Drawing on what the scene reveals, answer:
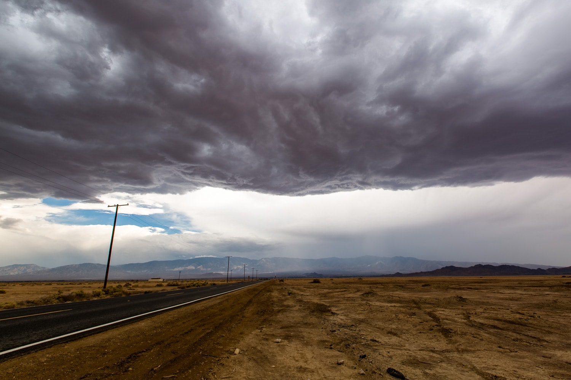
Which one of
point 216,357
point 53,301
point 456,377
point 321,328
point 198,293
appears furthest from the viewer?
point 198,293

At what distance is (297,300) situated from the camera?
69.6ft

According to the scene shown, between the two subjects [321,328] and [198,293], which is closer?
[321,328]

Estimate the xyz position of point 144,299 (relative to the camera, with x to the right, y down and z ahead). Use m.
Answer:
(-12.24, 9.53, 22.80)

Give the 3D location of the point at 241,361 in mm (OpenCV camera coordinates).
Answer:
(-1081, 4262, 6516)

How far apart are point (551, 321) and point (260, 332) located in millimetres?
12525

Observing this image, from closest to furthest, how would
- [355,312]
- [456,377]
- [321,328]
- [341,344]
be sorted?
[456,377] < [341,344] < [321,328] < [355,312]

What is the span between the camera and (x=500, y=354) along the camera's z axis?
726cm

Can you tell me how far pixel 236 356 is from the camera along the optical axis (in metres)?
6.92

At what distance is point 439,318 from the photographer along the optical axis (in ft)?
39.4

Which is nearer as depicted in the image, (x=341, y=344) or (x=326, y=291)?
(x=341, y=344)

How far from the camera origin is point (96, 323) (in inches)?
433

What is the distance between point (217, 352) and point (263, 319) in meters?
6.14

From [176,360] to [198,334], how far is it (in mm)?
3045

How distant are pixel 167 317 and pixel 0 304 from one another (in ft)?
55.8

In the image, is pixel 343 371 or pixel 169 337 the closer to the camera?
pixel 343 371

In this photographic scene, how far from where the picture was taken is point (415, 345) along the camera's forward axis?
813 cm

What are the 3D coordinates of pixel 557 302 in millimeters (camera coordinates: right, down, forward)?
(17031, 7043, 16453)

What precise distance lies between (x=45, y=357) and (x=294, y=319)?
9118mm

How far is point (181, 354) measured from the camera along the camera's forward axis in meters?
6.91

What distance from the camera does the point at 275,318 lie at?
13.1 meters

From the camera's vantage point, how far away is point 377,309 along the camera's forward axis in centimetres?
1458

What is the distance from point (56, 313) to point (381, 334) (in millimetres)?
16501
